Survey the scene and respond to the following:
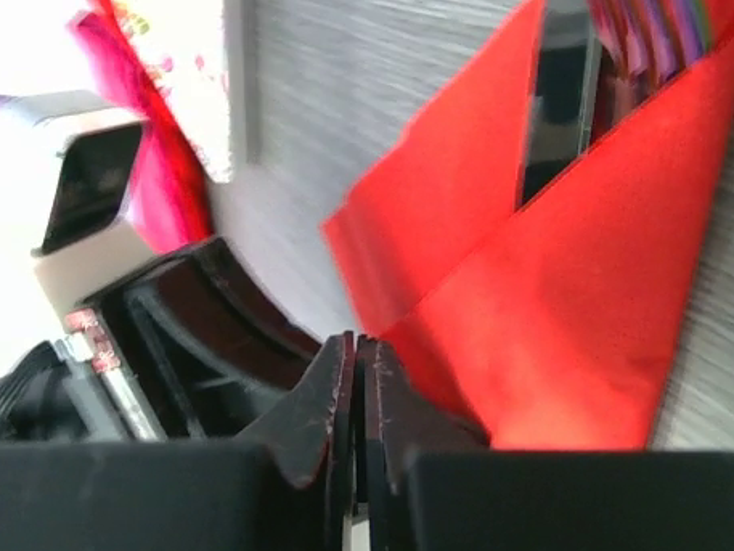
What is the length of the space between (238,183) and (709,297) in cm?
30.7

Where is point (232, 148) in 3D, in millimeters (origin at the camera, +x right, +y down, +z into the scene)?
(-69, -65, 322)

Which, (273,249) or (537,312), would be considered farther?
(273,249)

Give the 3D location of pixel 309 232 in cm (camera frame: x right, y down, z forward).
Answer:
(-2.8, -2.1, 30.1)

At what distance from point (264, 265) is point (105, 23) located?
0.259m

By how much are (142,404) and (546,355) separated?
11.8cm

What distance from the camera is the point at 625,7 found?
10.9cm

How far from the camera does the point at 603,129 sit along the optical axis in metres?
0.125

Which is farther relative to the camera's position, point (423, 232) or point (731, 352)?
point (423, 232)

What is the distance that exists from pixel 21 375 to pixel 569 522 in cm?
24.8

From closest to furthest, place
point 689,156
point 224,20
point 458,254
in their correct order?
point 689,156, point 458,254, point 224,20

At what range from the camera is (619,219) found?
0.119 meters

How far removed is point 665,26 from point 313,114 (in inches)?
6.58

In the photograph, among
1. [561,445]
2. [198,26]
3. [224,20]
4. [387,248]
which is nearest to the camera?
[561,445]

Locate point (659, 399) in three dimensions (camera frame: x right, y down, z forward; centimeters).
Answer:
(6.3, 2.7, 13.5)

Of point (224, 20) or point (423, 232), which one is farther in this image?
point (224, 20)

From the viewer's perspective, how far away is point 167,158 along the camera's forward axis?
16.84 inches

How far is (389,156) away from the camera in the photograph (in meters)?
0.206

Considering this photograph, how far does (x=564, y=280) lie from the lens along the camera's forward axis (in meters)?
0.139

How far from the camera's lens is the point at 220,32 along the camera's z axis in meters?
0.273

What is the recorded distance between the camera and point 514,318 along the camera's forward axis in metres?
0.161

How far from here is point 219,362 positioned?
19.0 centimetres

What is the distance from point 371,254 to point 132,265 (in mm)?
86
